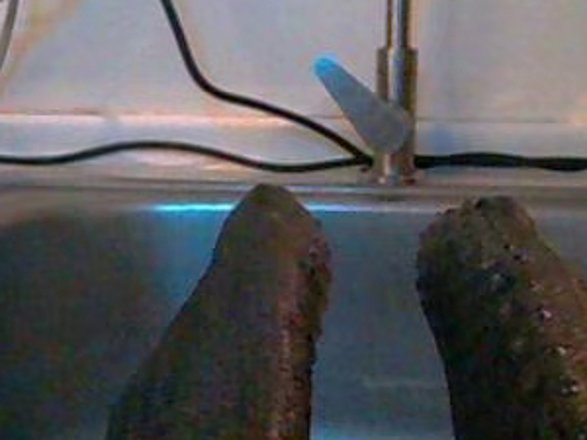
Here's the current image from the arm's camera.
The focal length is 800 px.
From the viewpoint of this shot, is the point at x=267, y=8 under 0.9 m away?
yes
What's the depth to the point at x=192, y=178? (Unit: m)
Roughly 0.510 m.
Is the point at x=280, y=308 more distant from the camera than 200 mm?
no
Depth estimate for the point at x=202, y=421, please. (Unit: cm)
It's roughly 6.2 cm from the lens.
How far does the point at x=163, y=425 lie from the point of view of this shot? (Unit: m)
Somewhere near 0.063 m.
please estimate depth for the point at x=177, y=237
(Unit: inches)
18.4 in or so.
